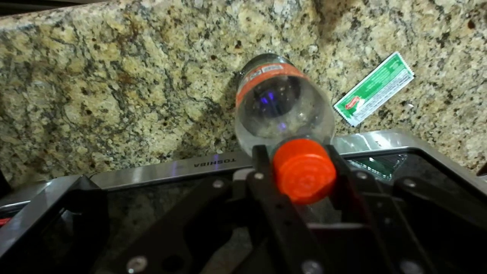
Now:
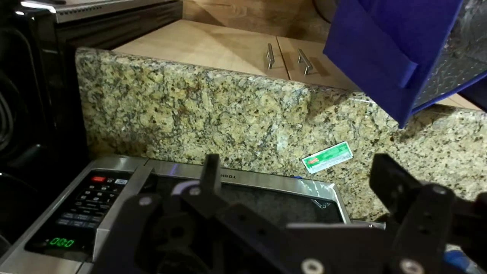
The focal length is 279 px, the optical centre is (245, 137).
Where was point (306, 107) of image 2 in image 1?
[315, 11]
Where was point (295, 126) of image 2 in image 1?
[307, 50]
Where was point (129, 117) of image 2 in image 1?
[50, 116]
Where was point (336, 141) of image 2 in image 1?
[380, 58]
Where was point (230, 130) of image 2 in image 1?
[208, 91]
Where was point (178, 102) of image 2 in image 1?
[113, 68]
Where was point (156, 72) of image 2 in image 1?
[61, 26]
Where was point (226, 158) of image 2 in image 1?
[217, 140]
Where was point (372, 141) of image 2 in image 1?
[439, 39]
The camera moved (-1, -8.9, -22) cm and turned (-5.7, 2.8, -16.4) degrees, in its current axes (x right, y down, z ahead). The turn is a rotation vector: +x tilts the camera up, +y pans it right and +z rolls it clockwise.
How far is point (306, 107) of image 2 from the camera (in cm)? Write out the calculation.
Same point in image 1: (315, 11)
Lens distortion: small
Corrected for the turn = (315, 11) rotated by (5.7, -2.8, 16.4) degrees = (341, 3)
Parallax in y = 3 - 107 = -104 px
Pixels from centre = 3 - 137 = -134 px
Depth = (focal length * move down - pixels from centre * move ahead) / parallax = (279 * (-8.9) - (-134) * (-22)) / (-104) = (-2483.1 - 2948) / (-104) = -5431.1 / (-104) = 52.2 cm
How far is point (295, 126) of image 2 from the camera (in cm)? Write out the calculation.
Same point in image 1: (307, 50)
Lens distortion: small
Corrected for the turn = (307, 50) rotated by (5.7, -2.8, 16.4) degrees = (321, 40)
Parallax in y = 40 - 126 = -86 px
Pixels from centre = 40 - 137 = -97 px
Depth = (focal length * move down - pixels from centre * move ahead) / parallax = (279 * (-8.9) - (-97) * (-22)) / (-86) = (-2483.1 - 2134) / (-86) = -4617.1 / (-86) = 53.7 cm
